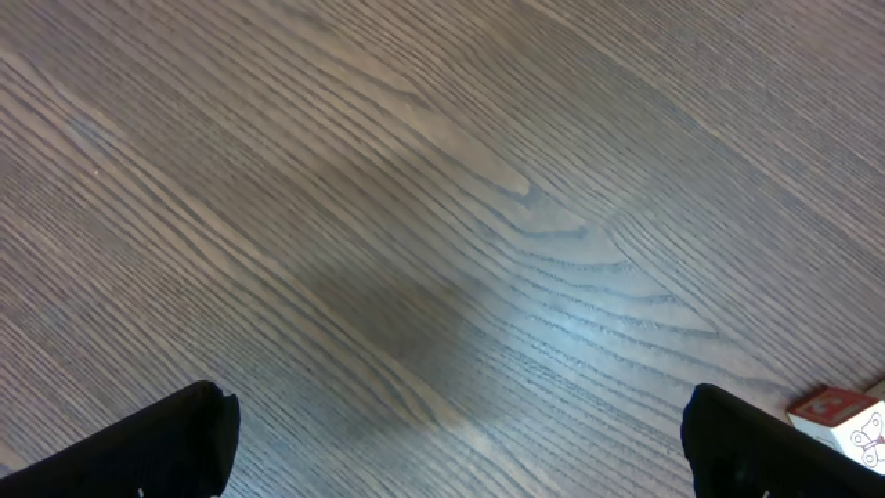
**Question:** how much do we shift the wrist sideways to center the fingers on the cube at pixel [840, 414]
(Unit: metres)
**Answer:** That's 0.200 metres right.

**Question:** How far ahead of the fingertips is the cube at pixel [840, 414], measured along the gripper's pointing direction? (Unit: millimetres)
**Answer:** Estimated 95 millimetres.

